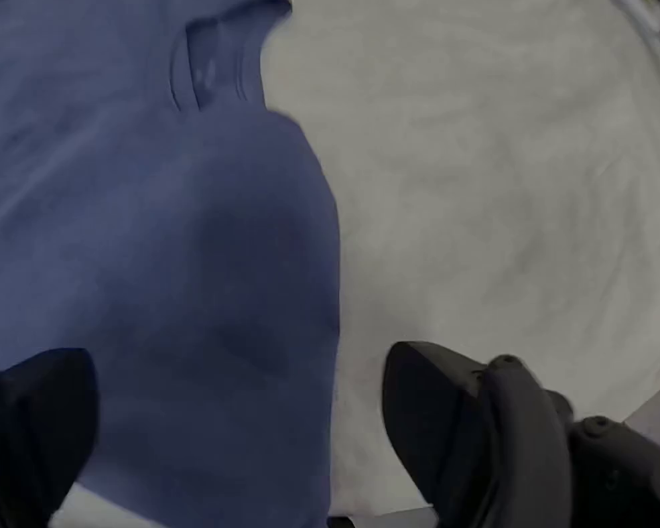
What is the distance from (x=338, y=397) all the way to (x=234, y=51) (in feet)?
0.671

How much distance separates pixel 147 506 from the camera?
14.5 cm

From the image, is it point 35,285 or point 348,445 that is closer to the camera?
point 348,445

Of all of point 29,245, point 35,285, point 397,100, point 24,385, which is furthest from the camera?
point 397,100

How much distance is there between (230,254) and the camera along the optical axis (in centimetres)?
15.8

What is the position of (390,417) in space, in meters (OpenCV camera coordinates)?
(0.023, 0.054, 0.130)

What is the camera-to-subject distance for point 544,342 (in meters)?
0.169

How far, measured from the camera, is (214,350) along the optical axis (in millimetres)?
178

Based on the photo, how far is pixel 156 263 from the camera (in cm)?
17.3

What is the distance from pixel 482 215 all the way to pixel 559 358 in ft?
0.269

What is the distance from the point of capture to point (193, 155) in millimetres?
168

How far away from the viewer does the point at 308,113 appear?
7.75 inches

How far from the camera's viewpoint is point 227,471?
16.0 cm

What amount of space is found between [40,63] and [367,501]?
1.021ft

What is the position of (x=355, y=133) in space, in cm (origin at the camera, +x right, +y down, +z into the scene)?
(1.5, -6.9, 19.7)

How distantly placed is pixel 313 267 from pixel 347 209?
0.034m

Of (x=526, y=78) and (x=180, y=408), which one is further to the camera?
(x=526, y=78)

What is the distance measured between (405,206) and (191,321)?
118 millimetres

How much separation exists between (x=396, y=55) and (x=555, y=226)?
0.150 m

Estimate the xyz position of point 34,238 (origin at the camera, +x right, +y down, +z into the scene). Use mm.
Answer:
(-140, -5, 145)

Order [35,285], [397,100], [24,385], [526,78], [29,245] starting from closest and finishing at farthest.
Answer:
[24,385]
[29,245]
[35,285]
[397,100]
[526,78]

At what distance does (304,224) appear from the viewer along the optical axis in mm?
169

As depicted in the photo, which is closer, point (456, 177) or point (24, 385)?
point (24, 385)
